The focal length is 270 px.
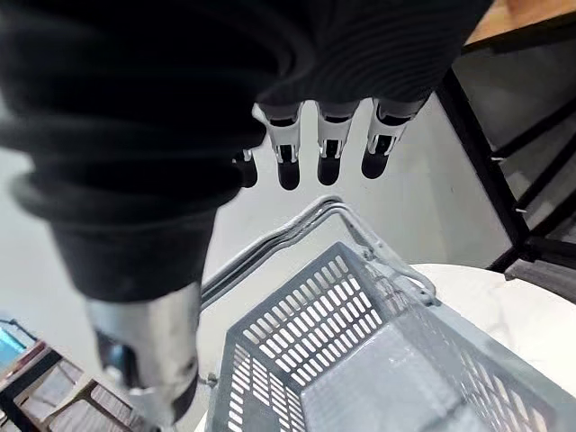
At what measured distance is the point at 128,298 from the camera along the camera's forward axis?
0.059m

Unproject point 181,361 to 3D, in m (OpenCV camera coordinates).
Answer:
(-0.027, 0.036, 0.073)

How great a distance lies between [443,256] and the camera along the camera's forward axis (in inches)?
30.07

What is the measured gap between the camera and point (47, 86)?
0.138 ft

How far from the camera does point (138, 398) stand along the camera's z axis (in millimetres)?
72

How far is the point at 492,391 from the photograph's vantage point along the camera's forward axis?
205 mm

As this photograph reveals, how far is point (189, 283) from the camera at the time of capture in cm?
6.6

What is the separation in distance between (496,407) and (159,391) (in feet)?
0.899

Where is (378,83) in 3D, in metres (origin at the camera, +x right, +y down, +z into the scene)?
(0.029, -0.042, 0.080)

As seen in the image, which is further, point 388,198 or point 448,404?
point 388,198

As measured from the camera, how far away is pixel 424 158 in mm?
679

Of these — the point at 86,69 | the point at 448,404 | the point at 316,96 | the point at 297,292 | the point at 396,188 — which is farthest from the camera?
the point at 396,188

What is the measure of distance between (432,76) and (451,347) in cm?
25.2

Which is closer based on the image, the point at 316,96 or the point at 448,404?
the point at 316,96

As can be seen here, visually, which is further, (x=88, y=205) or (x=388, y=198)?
(x=388, y=198)

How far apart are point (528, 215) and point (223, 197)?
3.418 ft

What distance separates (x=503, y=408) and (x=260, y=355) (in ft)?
1.109

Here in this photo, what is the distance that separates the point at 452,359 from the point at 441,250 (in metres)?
0.563

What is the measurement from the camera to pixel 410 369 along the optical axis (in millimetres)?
389

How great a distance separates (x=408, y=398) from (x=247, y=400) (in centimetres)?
21.6

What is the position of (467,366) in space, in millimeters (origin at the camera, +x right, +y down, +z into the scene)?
(160, 121, 232)

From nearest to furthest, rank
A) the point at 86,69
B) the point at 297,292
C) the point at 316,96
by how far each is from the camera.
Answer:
the point at 86,69 < the point at 316,96 < the point at 297,292

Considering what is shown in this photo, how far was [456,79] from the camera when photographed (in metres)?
0.646
